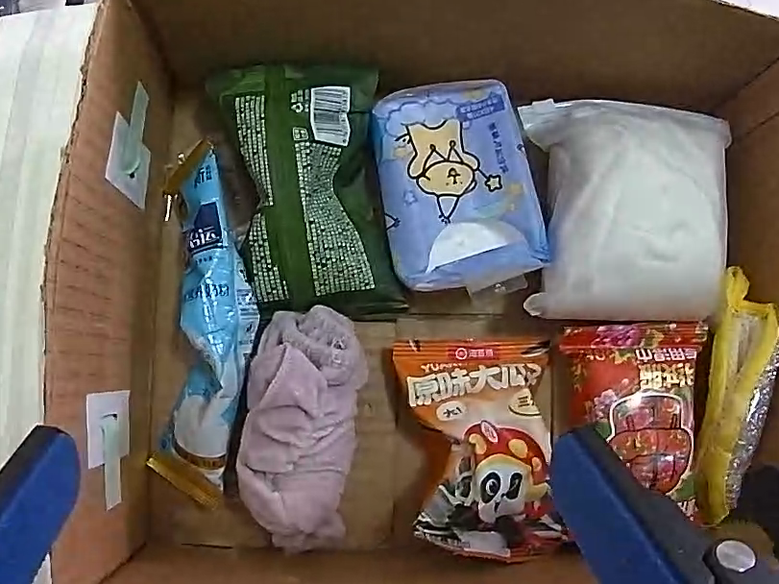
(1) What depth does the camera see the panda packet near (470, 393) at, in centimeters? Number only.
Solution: 25.9
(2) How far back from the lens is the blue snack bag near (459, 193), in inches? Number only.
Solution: 10.6
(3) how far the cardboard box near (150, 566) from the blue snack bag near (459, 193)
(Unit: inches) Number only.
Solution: 8.7
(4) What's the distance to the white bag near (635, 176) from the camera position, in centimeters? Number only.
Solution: 24.2
